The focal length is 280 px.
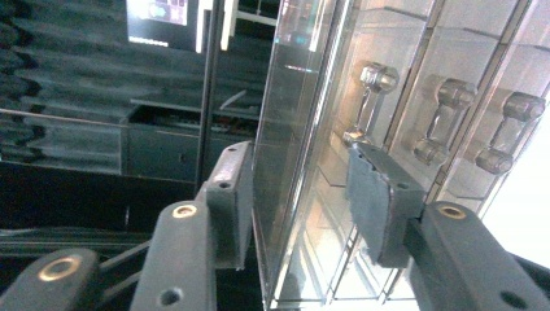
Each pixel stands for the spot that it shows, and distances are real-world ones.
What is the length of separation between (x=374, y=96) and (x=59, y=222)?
4.495 ft

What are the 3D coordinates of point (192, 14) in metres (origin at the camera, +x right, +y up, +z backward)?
(-0.414, 0.709, -1.405)

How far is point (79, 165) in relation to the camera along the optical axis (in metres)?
1.877

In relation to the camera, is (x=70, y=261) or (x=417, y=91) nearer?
(x=70, y=261)

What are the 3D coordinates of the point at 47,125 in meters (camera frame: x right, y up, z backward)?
(-1.429, 0.194, -1.752)

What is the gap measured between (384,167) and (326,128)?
0.110 feet

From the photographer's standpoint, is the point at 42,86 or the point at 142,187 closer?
the point at 142,187

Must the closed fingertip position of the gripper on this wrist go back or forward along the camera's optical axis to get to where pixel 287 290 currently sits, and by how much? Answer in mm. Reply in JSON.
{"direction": "forward", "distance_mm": 35}

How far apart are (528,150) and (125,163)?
1380 millimetres

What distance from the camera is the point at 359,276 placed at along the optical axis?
15.4 centimetres

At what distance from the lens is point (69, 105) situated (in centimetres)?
171.8

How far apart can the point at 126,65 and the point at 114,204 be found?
0.961 metres

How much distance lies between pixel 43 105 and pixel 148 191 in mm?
1194

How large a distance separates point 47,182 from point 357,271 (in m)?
1.270

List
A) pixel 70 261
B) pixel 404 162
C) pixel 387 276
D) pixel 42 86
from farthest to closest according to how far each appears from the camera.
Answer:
1. pixel 42 86
2. pixel 387 276
3. pixel 404 162
4. pixel 70 261

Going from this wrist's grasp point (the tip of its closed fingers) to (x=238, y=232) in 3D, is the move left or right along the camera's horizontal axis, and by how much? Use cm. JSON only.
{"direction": "left", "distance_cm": 2.0}

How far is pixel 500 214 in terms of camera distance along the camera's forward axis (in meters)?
0.141

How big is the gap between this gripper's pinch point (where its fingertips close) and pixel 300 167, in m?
0.007

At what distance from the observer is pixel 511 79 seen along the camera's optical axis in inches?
4.60

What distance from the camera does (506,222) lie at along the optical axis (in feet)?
0.450

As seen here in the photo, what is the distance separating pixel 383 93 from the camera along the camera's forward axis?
4.22 inches

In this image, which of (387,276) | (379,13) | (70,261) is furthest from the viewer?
(387,276)

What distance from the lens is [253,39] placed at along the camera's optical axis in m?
1.680

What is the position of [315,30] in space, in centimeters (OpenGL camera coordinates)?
(1.6, 5.1, -11.4)

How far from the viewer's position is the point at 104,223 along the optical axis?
44.33 inches

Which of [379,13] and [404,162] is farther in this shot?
[404,162]

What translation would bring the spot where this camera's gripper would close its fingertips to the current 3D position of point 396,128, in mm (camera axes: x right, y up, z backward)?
(42, 19, -6)
